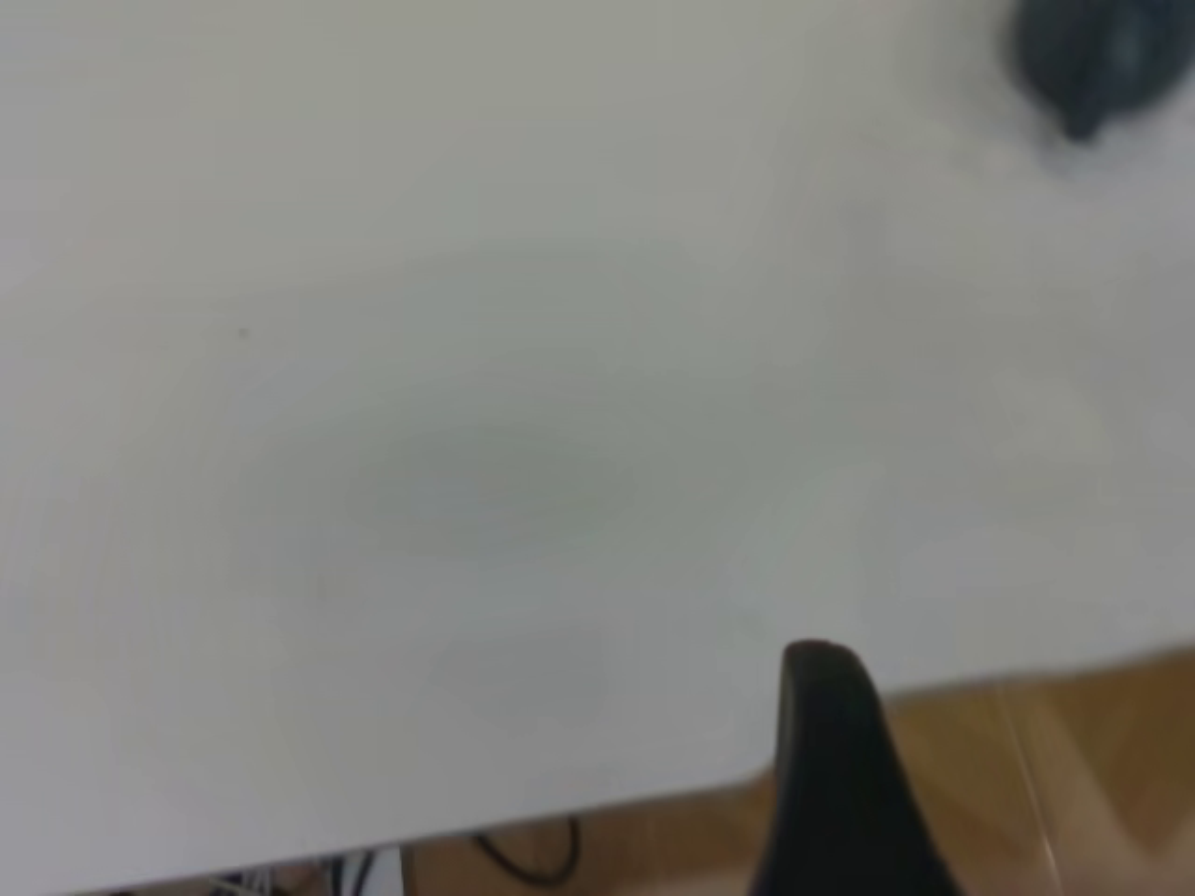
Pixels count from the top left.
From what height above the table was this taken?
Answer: Roughly 18.6 inches.
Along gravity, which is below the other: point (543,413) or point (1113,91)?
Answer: Point (543,413).
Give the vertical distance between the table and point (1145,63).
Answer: Roughly 2.1 inches.
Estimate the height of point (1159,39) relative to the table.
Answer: Roughly 2.6 inches.
